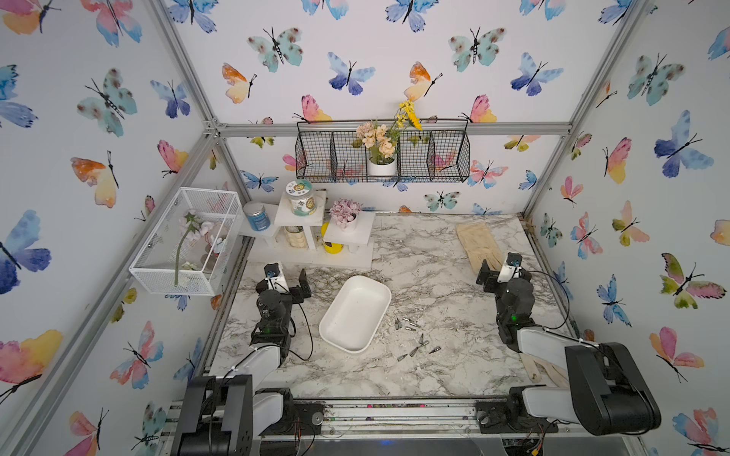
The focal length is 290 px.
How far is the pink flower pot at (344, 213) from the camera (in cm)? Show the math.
Real span ≈ 8.8 cm
Opposite edges: (340, 226), (348, 200)
Apparent span = √((348 − 340)² + (226 − 200)²) = 27 px
Depth = focal length × real span / apparent span = 290 × 8.8 / 27 = 94.5 cm
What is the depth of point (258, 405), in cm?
56.7
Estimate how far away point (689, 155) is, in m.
0.606
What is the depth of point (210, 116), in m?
0.909
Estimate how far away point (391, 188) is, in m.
1.185
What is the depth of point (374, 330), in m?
0.845
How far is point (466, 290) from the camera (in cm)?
100.9
